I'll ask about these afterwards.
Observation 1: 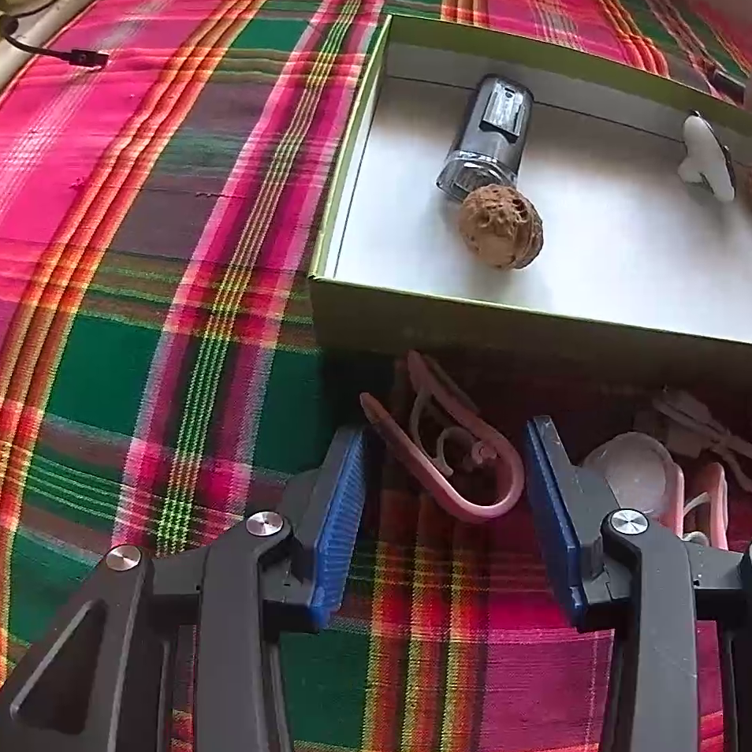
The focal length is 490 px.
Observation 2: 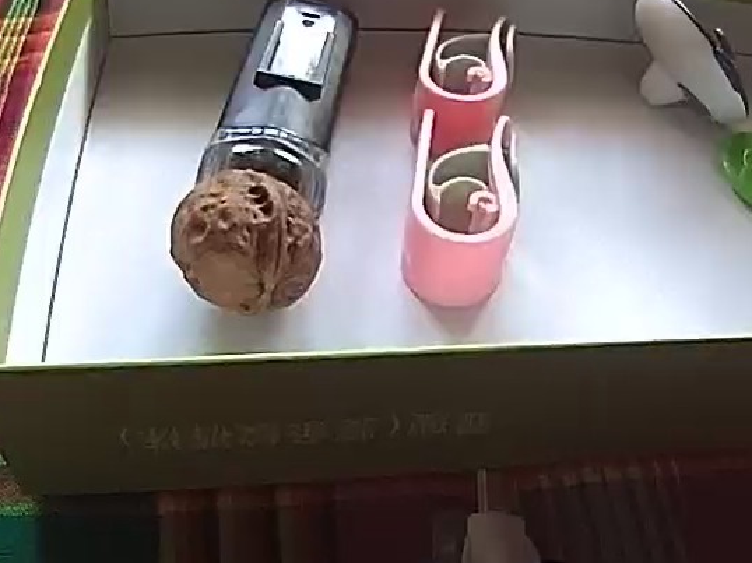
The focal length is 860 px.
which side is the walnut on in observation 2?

Left

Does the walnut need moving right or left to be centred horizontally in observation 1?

Left

